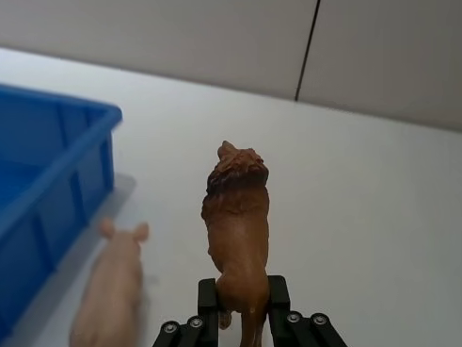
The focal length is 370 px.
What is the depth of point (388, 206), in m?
0.367
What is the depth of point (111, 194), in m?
0.324
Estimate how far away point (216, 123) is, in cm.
45.4
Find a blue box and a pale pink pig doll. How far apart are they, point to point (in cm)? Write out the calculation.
Blue box: pixel (23, 171), depth ≈ 32.7 cm
Pale pink pig doll: pixel (103, 333), depth ≈ 16.8 cm
Gap in the image plane ≈ 15.2 cm
Depth gap = 32.7 − 16.8 = 15.9 cm
Total distance = √(gap in the image plane² + depth gap²) = √(15.2² + 15.9²) = 22.0 cm
